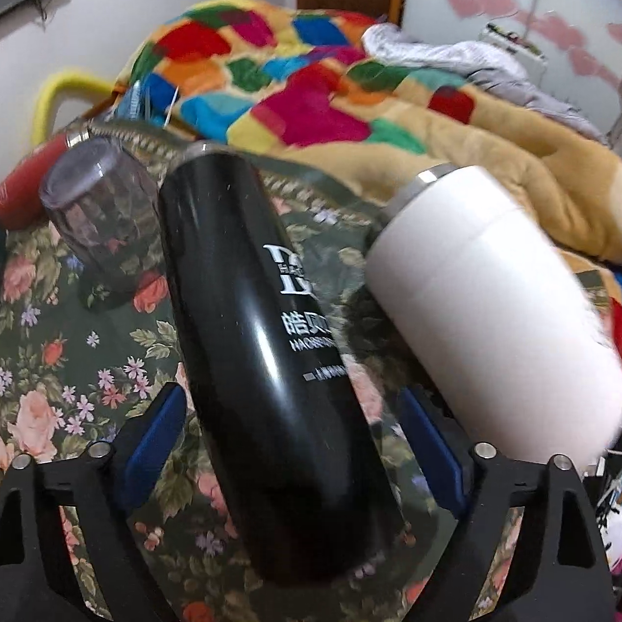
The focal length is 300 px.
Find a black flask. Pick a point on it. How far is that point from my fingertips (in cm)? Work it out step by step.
Where the fingertips would meet: at (290, 392), depth ≈ 12.9 cm
Black flask: at (312, 508), depth ≈ 7.7 cm
Forward = object depth − fingertip depth = 7.7 − 12.9 = -5.2 cm
Right of the fingertips ≈ 0.6 cm
Down from the fingertips ≈ 2.3 cm
Distance = √(forward² + right² + down²) = √((-5.2)² + 0.6² + 2.3²) = 5.7 cm
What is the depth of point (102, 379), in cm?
15.4
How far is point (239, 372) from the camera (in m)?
0.095
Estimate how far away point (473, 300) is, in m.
0.089
